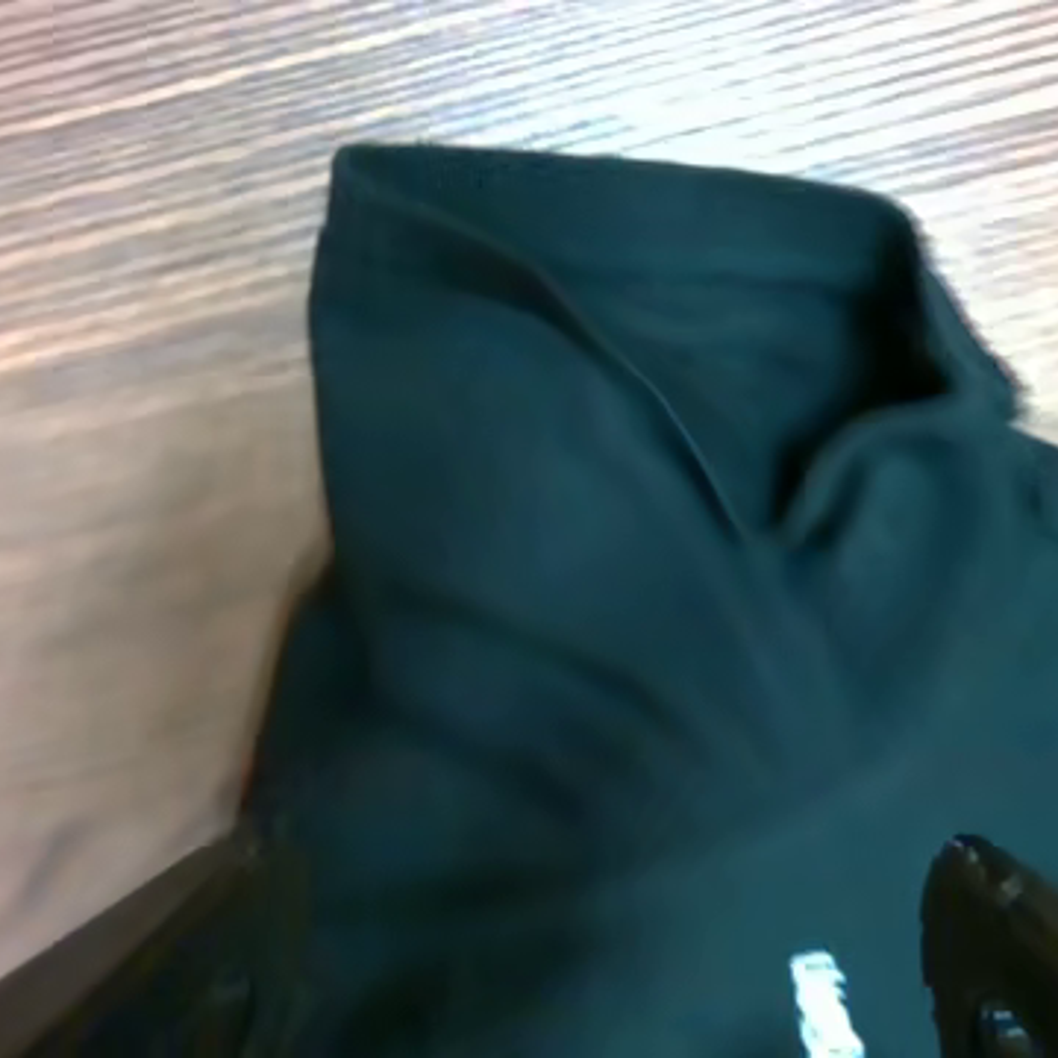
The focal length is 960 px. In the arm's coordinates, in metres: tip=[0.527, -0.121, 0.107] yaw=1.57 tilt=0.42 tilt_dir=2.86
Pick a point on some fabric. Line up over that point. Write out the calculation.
Fabric: at (745, 630)
Going straight down, the gripper lands at: (554, 667)
Error right in the image ≈ 0.041 m
Error up in the image ≈ 0.007 m
Image right, in the arm's axes = (cos(yaw), sin(yaw)) = (cos(1.57), sin(1.57)) = (0.001, 1.000)
Image up, in the arm's axes = (-sin(yaw), cos(yaw)) = (-1.000, 0.001)
Move = error right × image right + error up × image up = 0.041 × (0.001, 1.000) + 0.007 × (-1.000, 0.001) = (-0.007, 0.041) m
New position = tip + move = (0.527, -0.121) + (-0.007, 0.041) = (0.520, -0.080) m
Length of the move = √((-0.007)² + 0.041²) = 0.042 m
Lined up to begin with (within 0.02 m)? 0.042 ≥ 0.02, so no
